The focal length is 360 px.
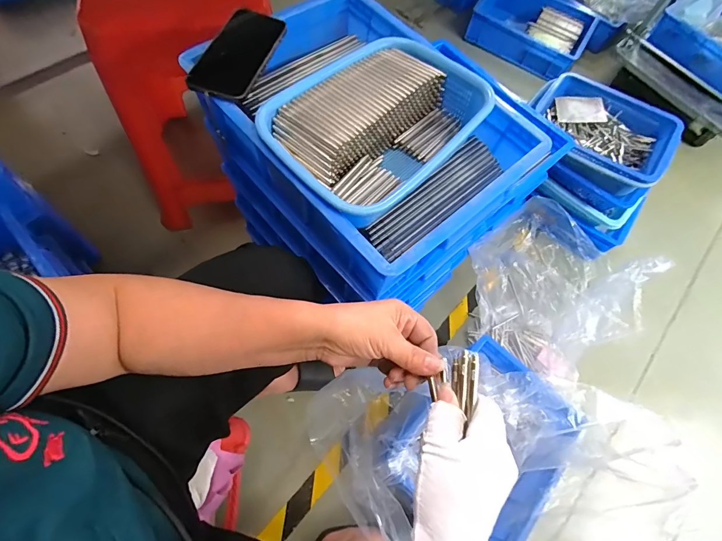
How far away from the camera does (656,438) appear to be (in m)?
0.55

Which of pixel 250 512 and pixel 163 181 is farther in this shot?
pixel 163 181

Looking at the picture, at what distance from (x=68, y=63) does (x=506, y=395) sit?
123.5 cm

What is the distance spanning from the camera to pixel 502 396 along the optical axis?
1.738 ft

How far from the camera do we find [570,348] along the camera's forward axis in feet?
2.48

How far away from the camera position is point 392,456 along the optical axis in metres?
0.65

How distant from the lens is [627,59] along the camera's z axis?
3.972 feet

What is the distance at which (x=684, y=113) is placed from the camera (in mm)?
1166

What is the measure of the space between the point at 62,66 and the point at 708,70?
6.040 feet

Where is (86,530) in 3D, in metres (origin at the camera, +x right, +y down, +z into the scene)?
(-0.158, 0.150, 0.206)

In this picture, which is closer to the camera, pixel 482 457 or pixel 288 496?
pixel 482 457

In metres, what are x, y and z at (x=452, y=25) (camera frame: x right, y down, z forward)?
(0.337, -0.901, 1.317)

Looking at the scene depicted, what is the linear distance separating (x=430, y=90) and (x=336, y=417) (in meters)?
0.64

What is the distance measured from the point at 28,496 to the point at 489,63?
1.59 m

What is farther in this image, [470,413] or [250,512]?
[250,512]

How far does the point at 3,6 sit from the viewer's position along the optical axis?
44.28 inches

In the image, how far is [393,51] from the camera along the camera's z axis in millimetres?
523

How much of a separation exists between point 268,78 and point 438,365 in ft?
1.59

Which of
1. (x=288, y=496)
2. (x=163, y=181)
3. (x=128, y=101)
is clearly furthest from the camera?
(x=163, y=181)

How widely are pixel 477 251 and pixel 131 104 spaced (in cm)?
77.0

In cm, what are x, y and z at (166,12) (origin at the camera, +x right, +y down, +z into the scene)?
(-30.4, -40.3, 55.9)

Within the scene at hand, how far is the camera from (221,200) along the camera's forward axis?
856 millimetres

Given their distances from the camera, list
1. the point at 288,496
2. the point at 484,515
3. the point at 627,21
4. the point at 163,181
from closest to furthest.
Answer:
the point at 484,515
the point at 288,496
the point at 163,181
the point at 627,21
